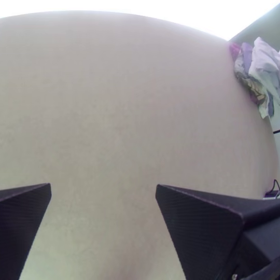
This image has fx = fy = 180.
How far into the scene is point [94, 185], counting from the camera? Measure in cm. 26.2
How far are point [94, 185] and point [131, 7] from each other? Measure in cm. 48.9
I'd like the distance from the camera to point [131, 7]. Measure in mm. 419
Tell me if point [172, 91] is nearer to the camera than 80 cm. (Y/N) Y
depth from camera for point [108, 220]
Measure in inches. 10.2
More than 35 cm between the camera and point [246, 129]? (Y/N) Y
